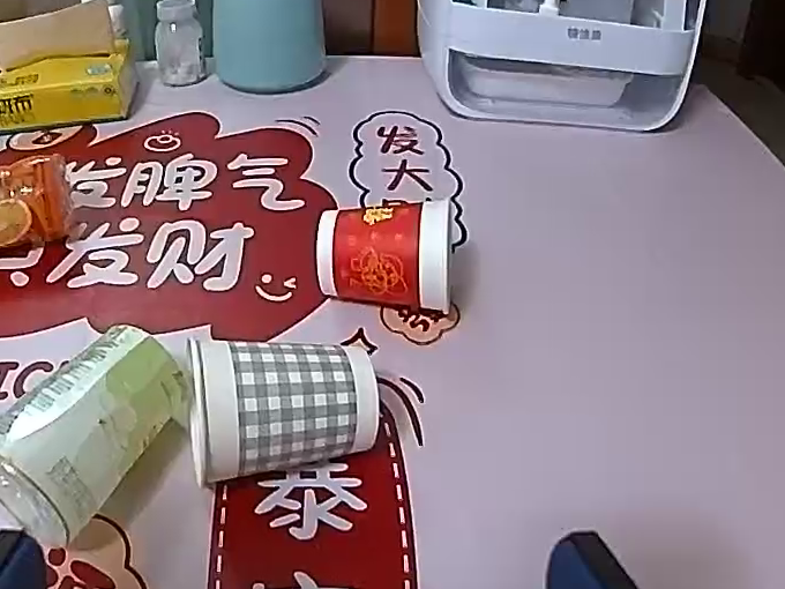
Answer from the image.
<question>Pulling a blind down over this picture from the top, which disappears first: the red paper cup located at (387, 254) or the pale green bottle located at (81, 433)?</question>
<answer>The red paper cup</answer>
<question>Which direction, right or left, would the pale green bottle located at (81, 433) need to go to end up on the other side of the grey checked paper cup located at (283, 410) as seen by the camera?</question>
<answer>Right</answer>
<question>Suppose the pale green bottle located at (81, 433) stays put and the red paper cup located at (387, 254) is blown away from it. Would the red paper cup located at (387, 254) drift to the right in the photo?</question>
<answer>Yes</answer>
